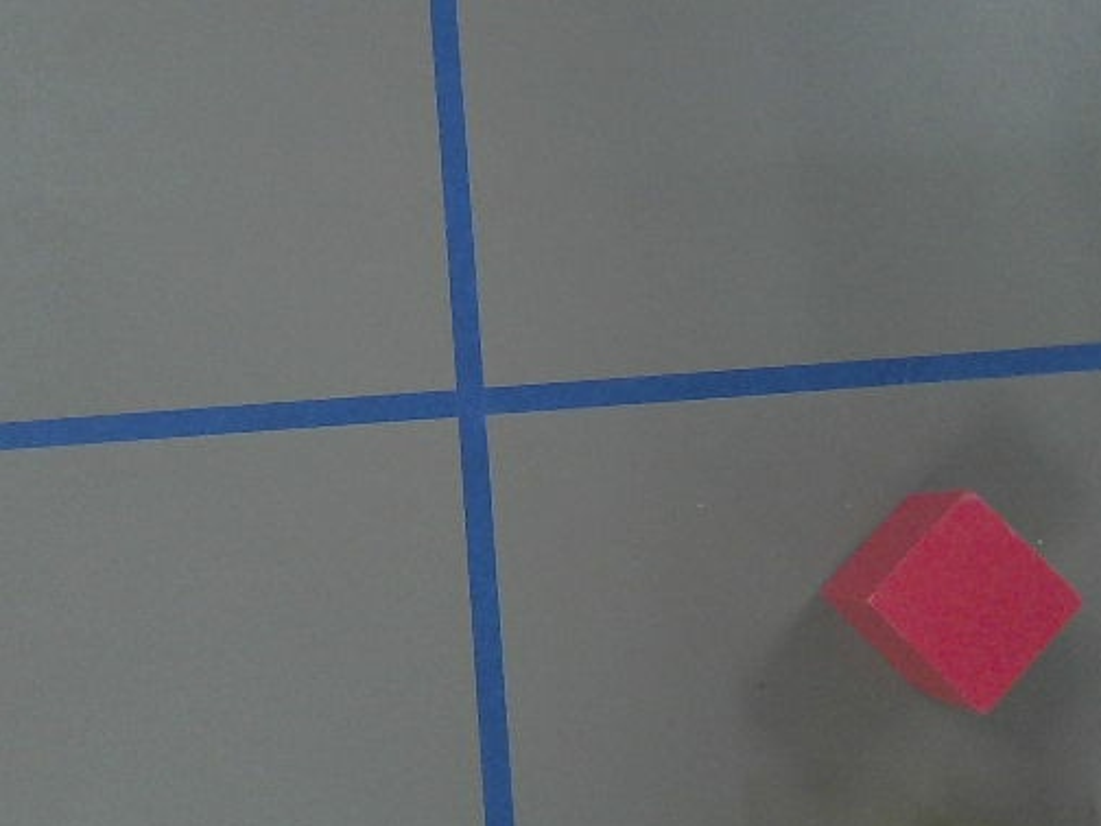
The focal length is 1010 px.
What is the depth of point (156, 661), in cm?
36.0
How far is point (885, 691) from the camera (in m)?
0.36
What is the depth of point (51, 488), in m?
0.37
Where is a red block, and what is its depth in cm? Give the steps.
Location: (951, 595)
Opposite edges: (879, 526), (1026, 667)
Apparent span = sqrt((1026 - 879)^2 + (667 - 526)^2) = 204 px
Actual span: about 6.4 cm
Distance = focal length * actual span / apparent span = 1010 * 6.4 / 204 = 31.7 cm
